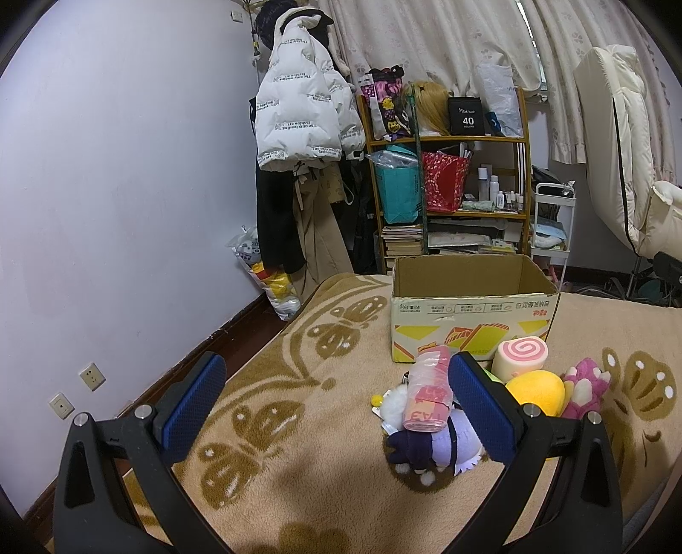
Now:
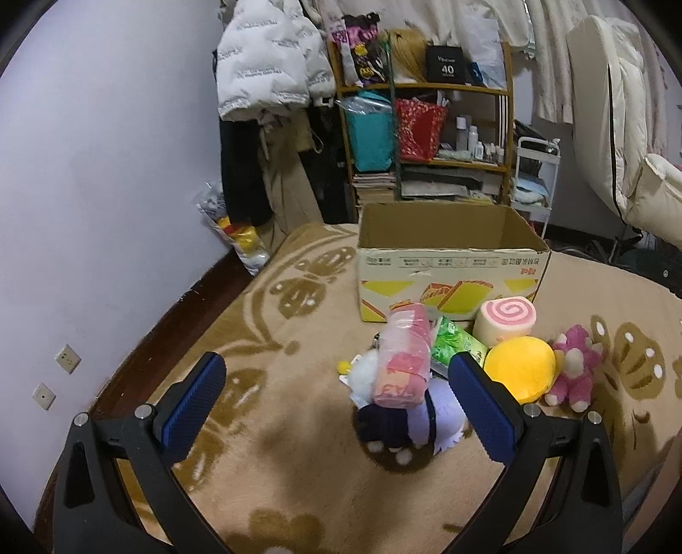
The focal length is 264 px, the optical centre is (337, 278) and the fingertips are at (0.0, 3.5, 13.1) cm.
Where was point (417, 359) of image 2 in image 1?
[442, 390]
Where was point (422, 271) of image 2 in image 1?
[446, 317]
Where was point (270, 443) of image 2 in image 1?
[305, 465]
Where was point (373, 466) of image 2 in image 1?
[399, 486]
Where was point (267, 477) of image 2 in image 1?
[300, 495]
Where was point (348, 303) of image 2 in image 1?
[380, 347]
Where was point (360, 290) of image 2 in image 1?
[392, 334]
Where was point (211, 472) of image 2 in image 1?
[245, 489]
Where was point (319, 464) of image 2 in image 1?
[350, 484]
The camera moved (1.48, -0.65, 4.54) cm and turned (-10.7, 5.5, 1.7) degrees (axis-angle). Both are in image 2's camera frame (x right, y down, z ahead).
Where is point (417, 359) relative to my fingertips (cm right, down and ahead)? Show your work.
Match in image 1: (442, 390)
Lens distortion: too large to triangulate
Depth ≈ 22.8 cm
Right of the camera ≈ 7.5 cm
Down from the camera ≈ 7.5 cm
Offset = (right, down, depth) - fingertips = (7.5, 7.5, 22.8) - (0.0, 3.5, 13.1) = (7.5, 4.0, 9.7) cm
Between the fingers? no
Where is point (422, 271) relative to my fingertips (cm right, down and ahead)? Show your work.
Match in image 1: (446, 317)
Lens distortion: small
With the camera's turn undone = (446, 317) rotated by (10.7, -5.5, -1.7) degrees = (417, 264)
Parallax in y = 264 - 271 = -7 px, too small to triangulate
Depth ≈ 28.3 cm
Right of the camera ≈ 9.5 cm
Down from the camera ≈ -0.7 cm
Offset = (right, down, depth) - fingertips = (9.5, -0.7, 28.3) - (0.0, 3.5, 13.1) = (9.5, -4.2, 15.2) cm
Between the fingers? no
